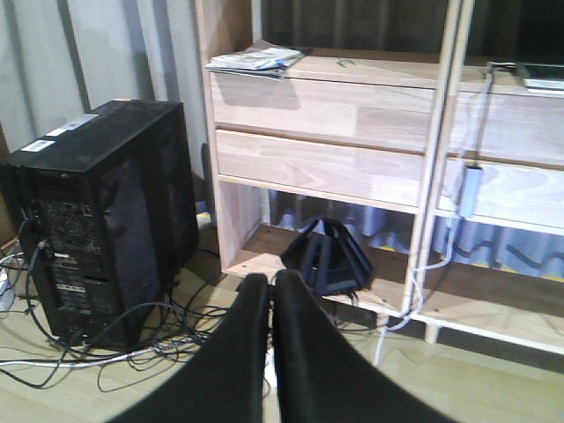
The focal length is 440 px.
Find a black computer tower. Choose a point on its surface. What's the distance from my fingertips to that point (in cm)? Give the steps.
Where the fingertips would meet: at (274, 301), depth ~ 12.0 cm
Black computer tower: at (99, 191), depth ~ 105.1 cm
Forward = object depth - fingertip depth = 105.1 - 12.0 = 93.1 cm
Right of the fingertips ~ -41.8 cm
Down from the fingertips ~ -3.3 cm
Distance = sqrt(forward**2 + right**2 + down**2) = sqrt(93.1**2 + (-41.8)**2 + (-3.3)**2) = 102.1 cm
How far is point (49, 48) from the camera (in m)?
1.722
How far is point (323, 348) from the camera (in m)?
0.079
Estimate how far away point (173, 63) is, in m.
1.592
